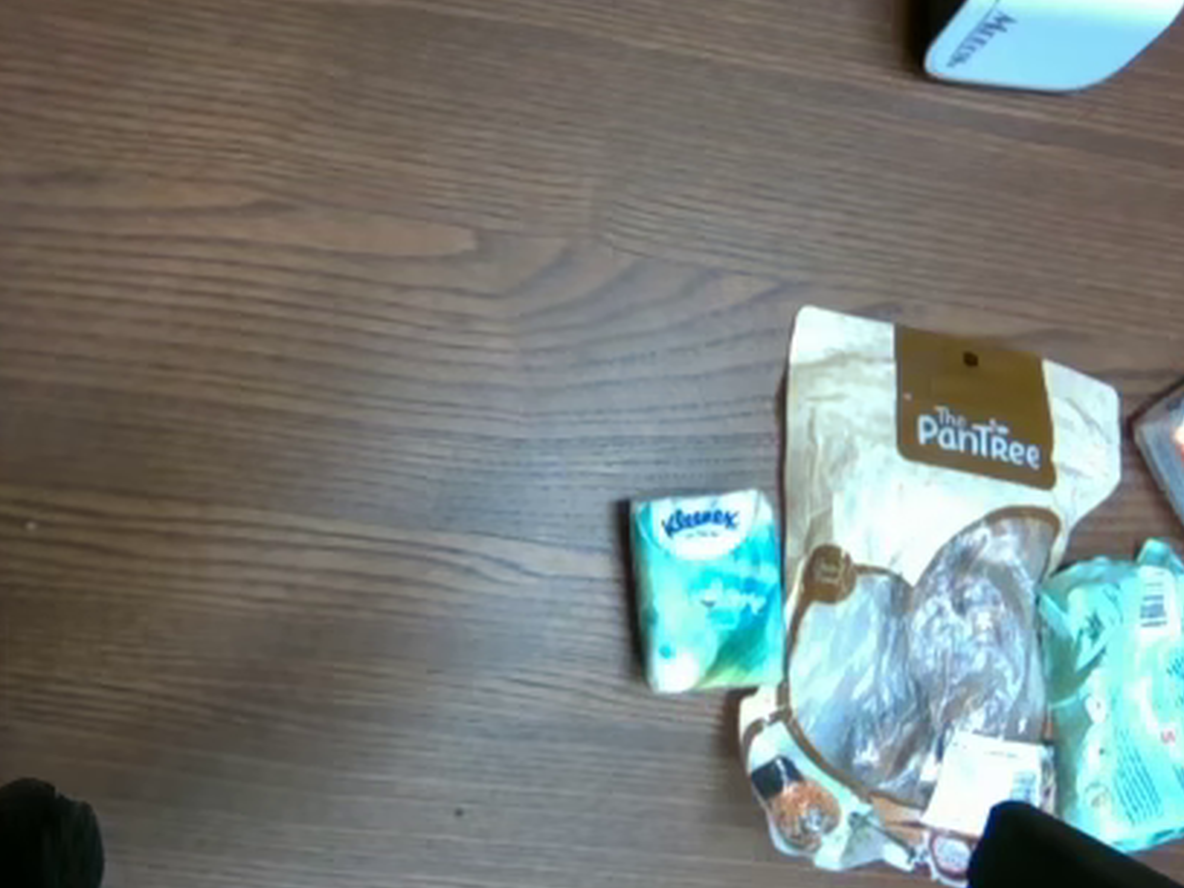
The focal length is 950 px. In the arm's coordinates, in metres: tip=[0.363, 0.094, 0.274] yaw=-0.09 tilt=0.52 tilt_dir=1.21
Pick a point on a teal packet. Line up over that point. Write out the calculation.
Teal packet: at (1141, 793)
Where the gripper would land: (411, 620)
Gap right in the picture ≈ 0.299 m
Gap up in the picture ≈ -0.069 m
Picture right, in the arm's axes = (cos(yaw), sin(yaw)) = (cos(-0.09), sin(-0.09)) = (0.996, -0.090)
Picture up, in the arm's axes = (-sin(yaw), cos(yaw)) = (0.090, 0.996)
Move = gap right × picture right + gap up × picture up = 0.299 × (0.996, -0.090) + (-0.069) × (0.090, 0.996) = (0.292, -0.096) m
Target = tip + move = (0.363, 0.094) + (0.292, -0.096) = (0.655, -0.002) m
Length of the move = √(0.292² + (-0.096)²) = 0.307 m
Lined up already (within 0.02 m)? 0.307 ≥ 0.02, so no
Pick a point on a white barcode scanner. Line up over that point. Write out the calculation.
White barcode scanner: at (1046, 36)
Where the gripper would land: (411, 620)
Gap right in the picture ≈ 0.251 m
Gap up in the picture ≈ 0.241 m
Picture right, in the arm's axes = (cos(yaw), sin(yaw)) = (cos(-0.09), sin(-0.09)) = (0.996, -0.090)
Picture up, in the arm's axes = (-sin(yaw), cos(yaw)) = (0.090, 0.996)
Move = gap right × picture right + gap up × picture up = 0.251 × (0.996, -0.090) + 0.241 × (0.090, 0.996) = (0.272, 0.217) m
Target = tip + move = (0.363, 0.094) + (0.272, 0.217) = (0.635, 0.311) m
Length of the move = √(0.272² + 0.217²) = 0.348 m
Lined up already (within 0.02 m)? 0.348 ≥ 0.02, so no
